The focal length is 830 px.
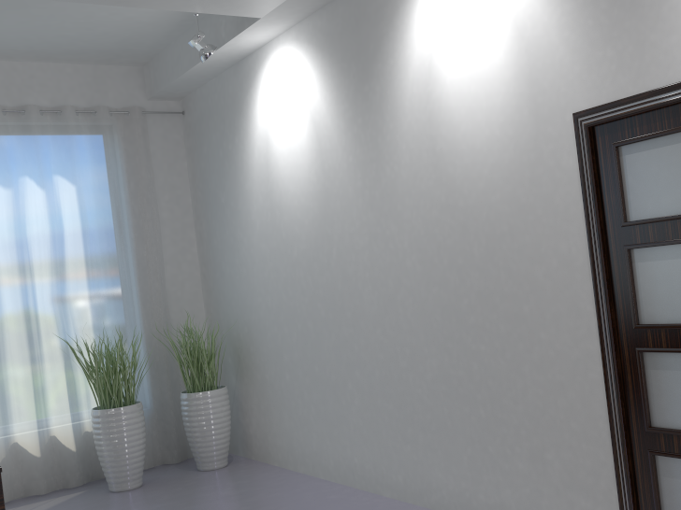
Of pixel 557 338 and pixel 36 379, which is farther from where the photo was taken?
pixel 36 379

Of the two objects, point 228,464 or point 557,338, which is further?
point 228,464

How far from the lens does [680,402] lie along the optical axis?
3399 millimetres

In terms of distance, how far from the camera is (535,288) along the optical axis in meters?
4.01

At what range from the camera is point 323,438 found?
5.94 metres

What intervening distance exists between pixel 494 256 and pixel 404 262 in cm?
79

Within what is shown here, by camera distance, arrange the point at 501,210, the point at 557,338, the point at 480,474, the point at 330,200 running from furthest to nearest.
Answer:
the point at 330,200 > the point at 480,474 > the point at 501,210 > the point at 557,338

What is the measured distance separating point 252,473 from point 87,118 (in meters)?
3.27

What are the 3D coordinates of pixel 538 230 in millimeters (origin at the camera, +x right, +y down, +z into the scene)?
(955, -120, 3963)

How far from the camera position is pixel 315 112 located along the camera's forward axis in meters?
5.63

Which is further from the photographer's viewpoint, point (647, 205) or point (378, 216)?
point (378, 216)

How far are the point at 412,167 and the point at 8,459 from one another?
409cm

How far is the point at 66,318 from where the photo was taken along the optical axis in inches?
272

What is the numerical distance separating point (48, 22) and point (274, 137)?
5.88 ft

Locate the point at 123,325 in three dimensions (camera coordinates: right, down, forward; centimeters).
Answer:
(-183, 60, 710)

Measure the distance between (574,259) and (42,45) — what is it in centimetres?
469

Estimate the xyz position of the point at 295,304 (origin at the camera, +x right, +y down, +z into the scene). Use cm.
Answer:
(-33, 37, 612)

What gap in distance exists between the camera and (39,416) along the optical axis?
22.0 feet

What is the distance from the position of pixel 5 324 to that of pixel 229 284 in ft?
5.83

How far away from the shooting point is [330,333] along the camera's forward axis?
5724mm

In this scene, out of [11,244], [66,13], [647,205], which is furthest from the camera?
[11,244]

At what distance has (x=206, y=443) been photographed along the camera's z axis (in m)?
6.73

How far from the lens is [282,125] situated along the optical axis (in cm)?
605
